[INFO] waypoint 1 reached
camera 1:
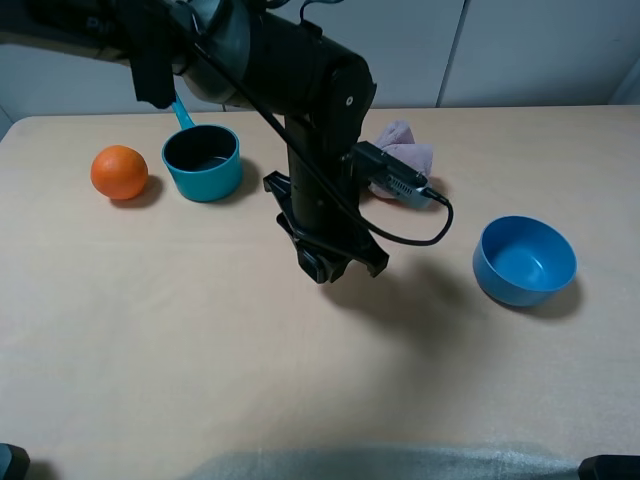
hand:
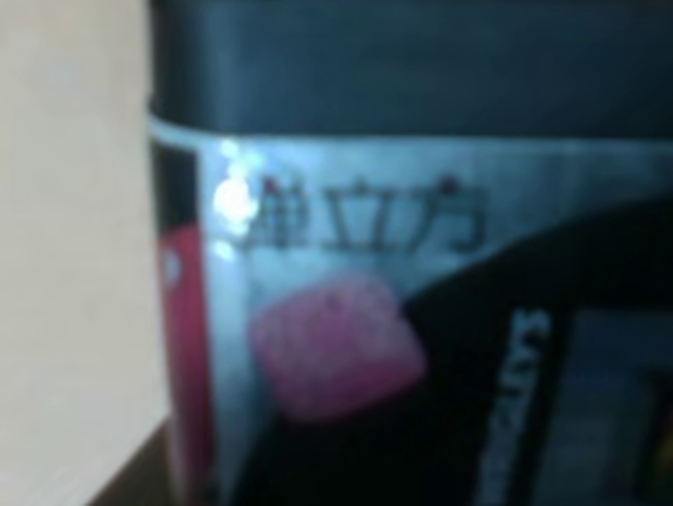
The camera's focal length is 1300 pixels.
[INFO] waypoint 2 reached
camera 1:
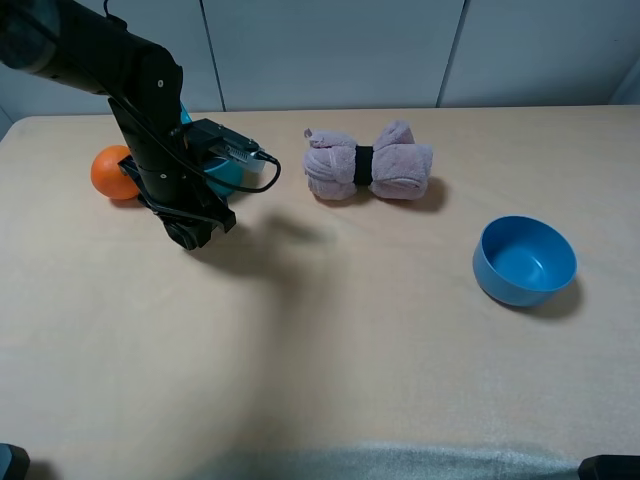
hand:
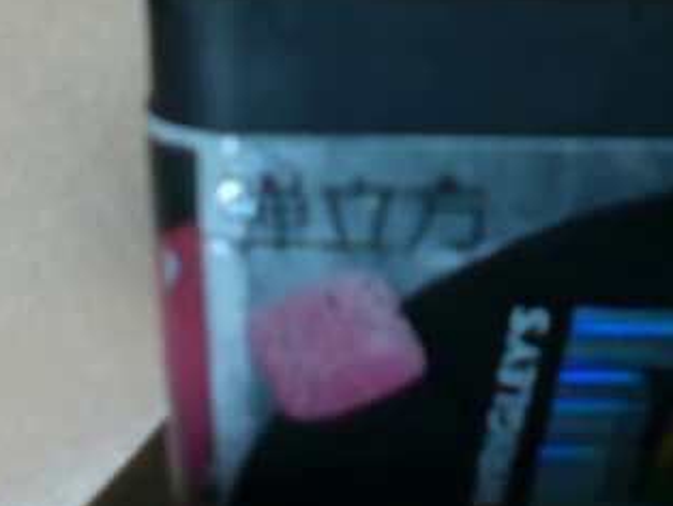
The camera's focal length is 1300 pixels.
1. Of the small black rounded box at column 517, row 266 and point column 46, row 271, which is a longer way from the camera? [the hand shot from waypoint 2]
Point column 46, row 271.
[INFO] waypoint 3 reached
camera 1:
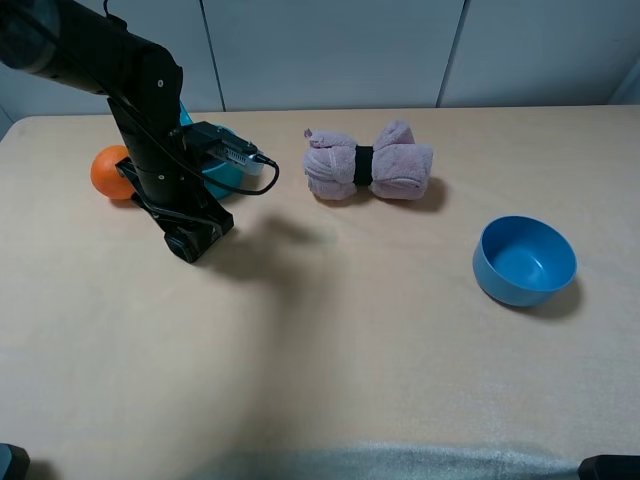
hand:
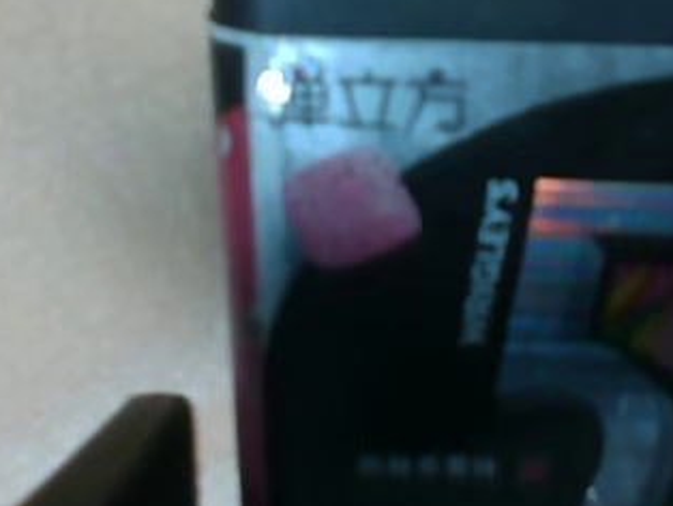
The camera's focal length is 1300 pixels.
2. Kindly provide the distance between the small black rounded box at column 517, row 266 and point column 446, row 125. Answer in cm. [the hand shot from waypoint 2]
Around 0.9 cm.
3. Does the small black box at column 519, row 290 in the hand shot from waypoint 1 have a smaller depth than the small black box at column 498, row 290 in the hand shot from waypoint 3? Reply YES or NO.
YES.
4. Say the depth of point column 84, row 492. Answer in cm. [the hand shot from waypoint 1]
Around 18.4 cm.
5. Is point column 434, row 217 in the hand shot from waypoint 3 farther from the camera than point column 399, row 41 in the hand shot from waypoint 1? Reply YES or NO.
YES.
